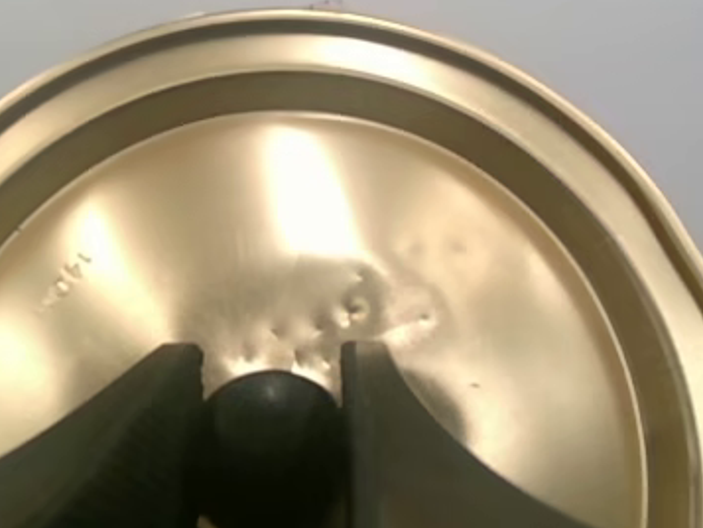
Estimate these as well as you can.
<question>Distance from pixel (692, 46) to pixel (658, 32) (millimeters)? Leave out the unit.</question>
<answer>18</answer>
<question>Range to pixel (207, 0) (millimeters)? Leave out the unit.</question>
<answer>339</answer>
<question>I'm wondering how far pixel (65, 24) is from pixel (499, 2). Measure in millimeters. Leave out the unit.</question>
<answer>200</answer>
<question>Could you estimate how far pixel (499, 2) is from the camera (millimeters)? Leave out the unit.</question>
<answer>355</answer>
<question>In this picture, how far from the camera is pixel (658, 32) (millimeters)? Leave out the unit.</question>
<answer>363</answer>
